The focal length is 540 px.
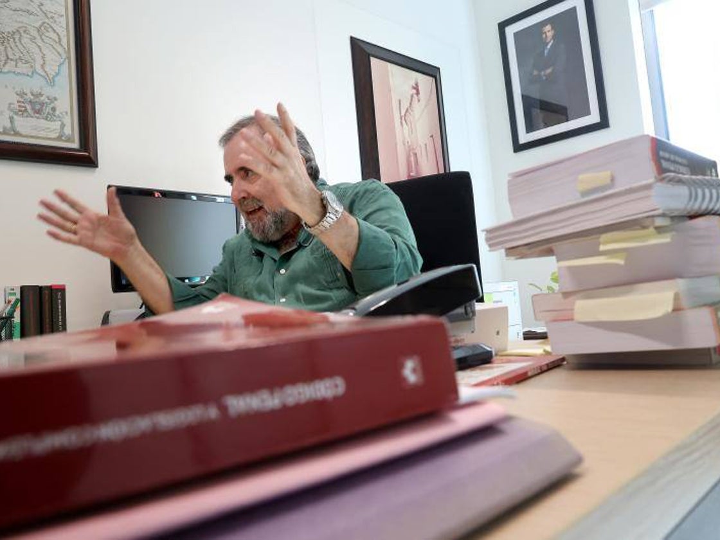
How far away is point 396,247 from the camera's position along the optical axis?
1073 millimetres

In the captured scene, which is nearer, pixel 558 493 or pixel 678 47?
pixel 558 493

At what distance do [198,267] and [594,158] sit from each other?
1.33 metres

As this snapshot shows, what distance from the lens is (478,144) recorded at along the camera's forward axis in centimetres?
340

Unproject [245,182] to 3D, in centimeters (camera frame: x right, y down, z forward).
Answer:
(-29, -22, 135)

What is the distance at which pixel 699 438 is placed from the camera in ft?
1.03

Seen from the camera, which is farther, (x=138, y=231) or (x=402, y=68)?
(x=402, y=68)

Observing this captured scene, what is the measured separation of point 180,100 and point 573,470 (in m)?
1.91

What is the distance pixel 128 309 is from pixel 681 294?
4.69 ft

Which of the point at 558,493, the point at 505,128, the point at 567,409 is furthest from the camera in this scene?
the point at 505,128

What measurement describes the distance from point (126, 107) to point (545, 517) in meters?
1.86

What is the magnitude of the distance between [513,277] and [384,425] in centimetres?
326

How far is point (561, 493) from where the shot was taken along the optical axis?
24 centimetres

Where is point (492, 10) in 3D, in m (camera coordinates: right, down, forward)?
(0.85, -1.66, 3.45)

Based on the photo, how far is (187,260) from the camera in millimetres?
1625

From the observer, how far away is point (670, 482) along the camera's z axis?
28 cm

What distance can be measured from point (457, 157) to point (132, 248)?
2358 mm

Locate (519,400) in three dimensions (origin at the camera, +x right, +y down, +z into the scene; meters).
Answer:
(0.13, 0.11, 0.44)

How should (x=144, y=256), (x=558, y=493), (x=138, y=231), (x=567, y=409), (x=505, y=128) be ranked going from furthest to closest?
(x=505, y=128)
(x=138, y=231)
(x=144, y=256)
(x=567, y=409)
(x=558, y=493)

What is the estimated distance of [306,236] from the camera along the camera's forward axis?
1214 mm

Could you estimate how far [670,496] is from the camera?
0.93 ft

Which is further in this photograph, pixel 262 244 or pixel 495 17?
pixel 495 17

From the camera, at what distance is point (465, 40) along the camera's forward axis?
3.44 m
